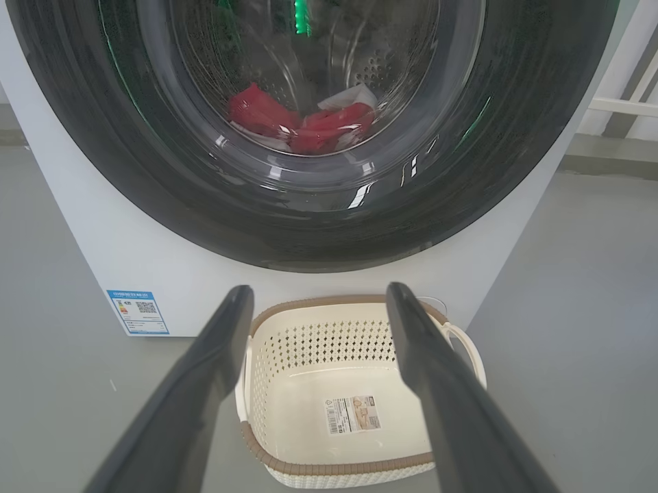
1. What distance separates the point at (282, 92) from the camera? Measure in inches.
About 16.3in from the camera.
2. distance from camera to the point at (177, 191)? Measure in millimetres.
349mm or so.
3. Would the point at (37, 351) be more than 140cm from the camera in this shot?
No.
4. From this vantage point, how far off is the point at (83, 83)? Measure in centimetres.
27.6cm or so.
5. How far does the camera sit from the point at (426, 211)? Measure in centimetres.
Roughly 36.6cm from the viewpoint.
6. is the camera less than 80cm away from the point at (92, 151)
Yes.
